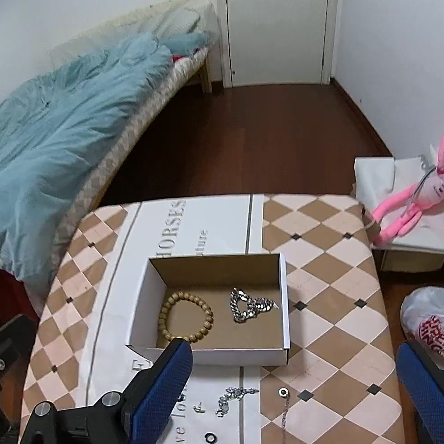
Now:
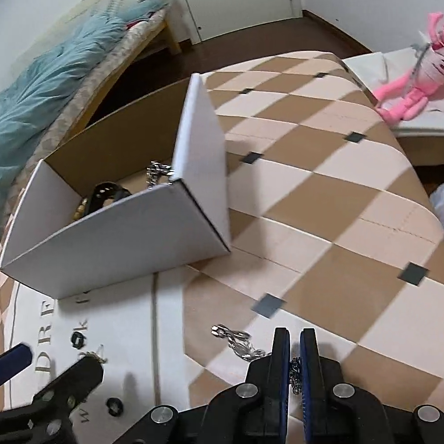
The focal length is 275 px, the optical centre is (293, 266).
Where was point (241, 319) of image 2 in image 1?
[292, 400]
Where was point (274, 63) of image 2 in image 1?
[315, 207]
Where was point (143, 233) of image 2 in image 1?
[254, 358]
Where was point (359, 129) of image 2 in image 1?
[364, 296]
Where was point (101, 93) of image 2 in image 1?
[142, 132]
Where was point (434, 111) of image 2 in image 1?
[425, 227]
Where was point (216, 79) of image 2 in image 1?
[271, 210]
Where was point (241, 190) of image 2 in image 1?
[294, 328]
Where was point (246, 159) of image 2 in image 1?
[297, 306]
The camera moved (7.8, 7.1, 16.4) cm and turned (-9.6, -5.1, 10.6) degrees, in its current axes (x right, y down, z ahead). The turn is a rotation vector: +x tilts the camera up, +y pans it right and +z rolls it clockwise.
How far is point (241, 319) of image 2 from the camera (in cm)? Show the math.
In image 1: (292, 400)
Lens distortion: too large to triangulate
Estimated depth ≈ 15.0 cm
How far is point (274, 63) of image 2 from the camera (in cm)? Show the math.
In image 1: (315, 207)
Lens distortion: too large to triangulate
Estimated depth ≈ 28.0 cm
